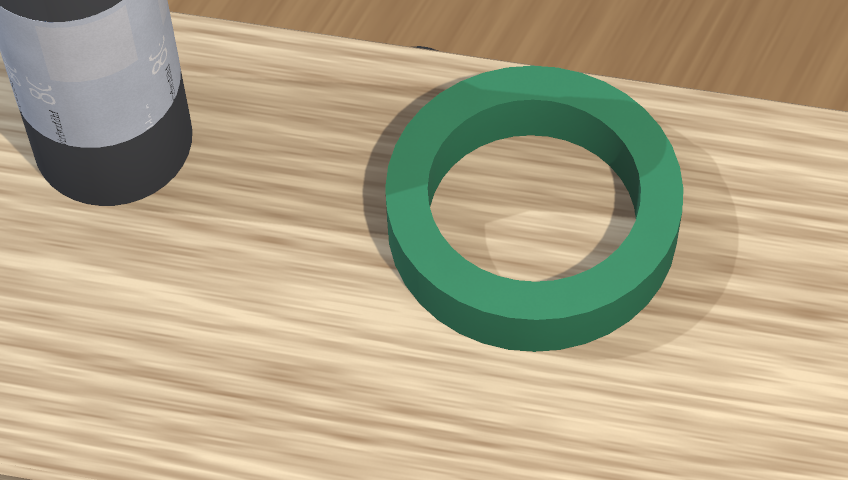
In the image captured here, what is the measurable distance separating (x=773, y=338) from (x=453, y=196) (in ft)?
0.419

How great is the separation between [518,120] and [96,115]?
0.518 ft

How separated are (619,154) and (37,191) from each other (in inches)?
8.48

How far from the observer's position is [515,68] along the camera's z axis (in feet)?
2.602

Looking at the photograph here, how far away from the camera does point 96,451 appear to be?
0.744m

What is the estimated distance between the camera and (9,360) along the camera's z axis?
763 millimetres

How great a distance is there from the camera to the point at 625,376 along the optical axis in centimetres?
75.6

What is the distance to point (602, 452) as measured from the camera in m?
0.741

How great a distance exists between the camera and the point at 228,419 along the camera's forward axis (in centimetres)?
75.0

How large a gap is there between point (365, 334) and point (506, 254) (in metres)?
0.060

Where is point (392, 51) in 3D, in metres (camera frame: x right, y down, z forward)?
(-0.012, -0.072, 0.827)

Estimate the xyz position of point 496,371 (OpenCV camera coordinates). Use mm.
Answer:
(26, 46, 757)

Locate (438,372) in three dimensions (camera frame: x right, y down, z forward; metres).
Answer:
(0.005, 0.047, 0.758)

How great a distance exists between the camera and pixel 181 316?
2.527ft

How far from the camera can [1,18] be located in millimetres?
706

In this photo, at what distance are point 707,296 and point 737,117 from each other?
3.08 inches

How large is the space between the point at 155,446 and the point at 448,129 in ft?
0.509

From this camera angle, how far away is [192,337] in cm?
76.6
